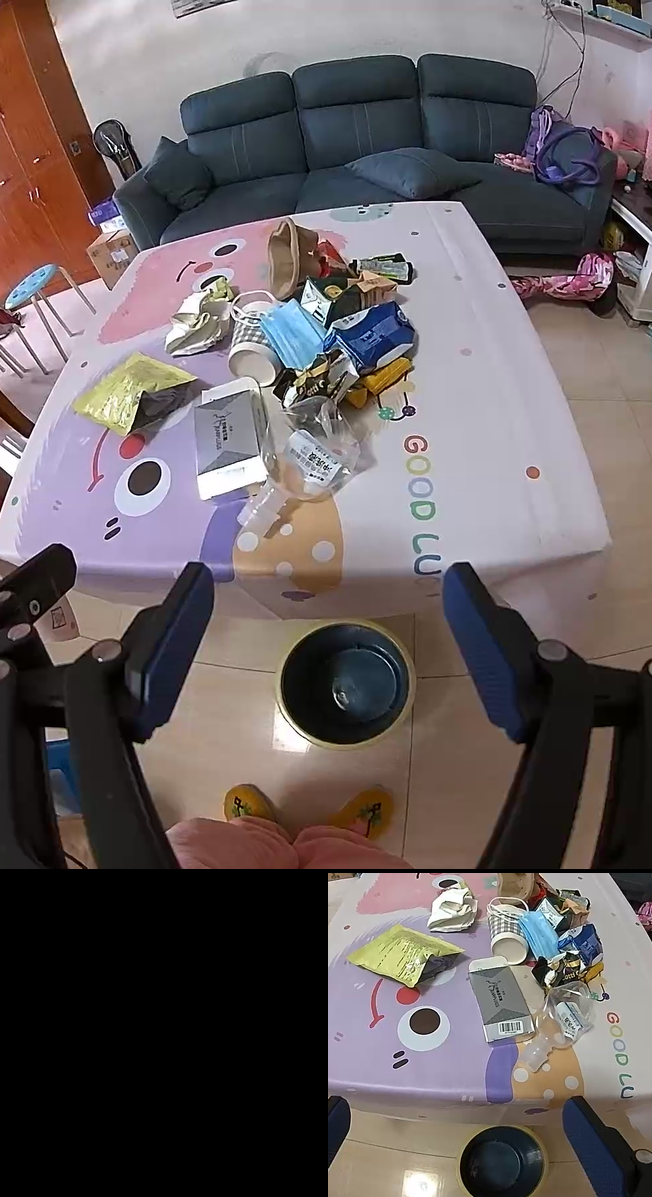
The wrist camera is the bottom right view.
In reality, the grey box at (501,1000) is 5.8 cm wide.
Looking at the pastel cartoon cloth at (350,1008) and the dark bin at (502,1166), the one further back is the dark bin.
